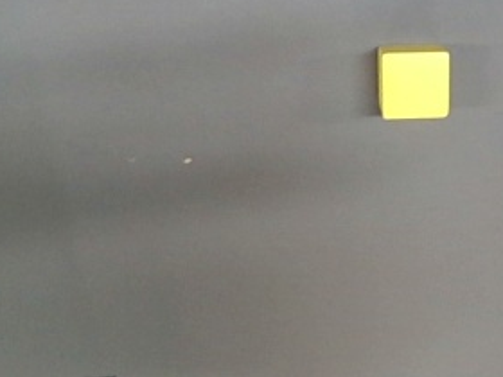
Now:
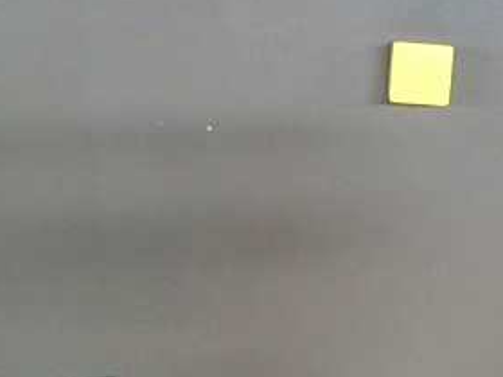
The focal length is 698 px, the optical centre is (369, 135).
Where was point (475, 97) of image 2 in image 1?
[475, 97]
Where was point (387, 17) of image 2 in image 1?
[370, 19]
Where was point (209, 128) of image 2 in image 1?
[187, 160]
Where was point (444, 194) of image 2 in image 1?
[449, 204]
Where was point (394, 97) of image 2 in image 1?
[388, 112]
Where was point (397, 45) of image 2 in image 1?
[387, 56]
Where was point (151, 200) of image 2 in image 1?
[133, 242]
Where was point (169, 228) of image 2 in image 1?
[157, 270]
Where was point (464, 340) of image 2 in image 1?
[482, 348]
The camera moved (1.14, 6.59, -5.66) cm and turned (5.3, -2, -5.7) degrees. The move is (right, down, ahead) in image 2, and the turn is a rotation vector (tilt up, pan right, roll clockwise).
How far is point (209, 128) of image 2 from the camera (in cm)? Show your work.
Match in image 1: (187, 160)
Lens distortion: small
With the camera's turn undone = (187, 160) rotated by (-5.3, 2, 5.7) degrees = (207, 207)
Parallax in y = 207 - 128 = 79 px
Pixels from centre = 207 - 135 = 72 px
Depth = (focal length × move down - pixels from centre × move ahead) / parallax = (698 × 6.59 - 72 × (-5.66)) / 79 = (4599.82 - (-407.52)) / 79 = 5007.34 / 79 = 63.4 cm
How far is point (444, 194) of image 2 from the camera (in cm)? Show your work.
Match in image 1: (449, 204)
Lens distortion: small
With the camera's turn undone = (449, 204) rotated by (-5.3, 2, 5.7) degrees = (464, 279)
Parallax in y = 279 - 194 = 85 px
Pixels from centre = 279 - 135 = 144 px
Depth = (focal length × move down - pixels from centre × move ahead) / parallax = (698 × 6.59 - 144 × (-5.66)) / 85 = (4599.82 - (-815.04)) / 85 = 5414.86 / 85 = 63.7 cm
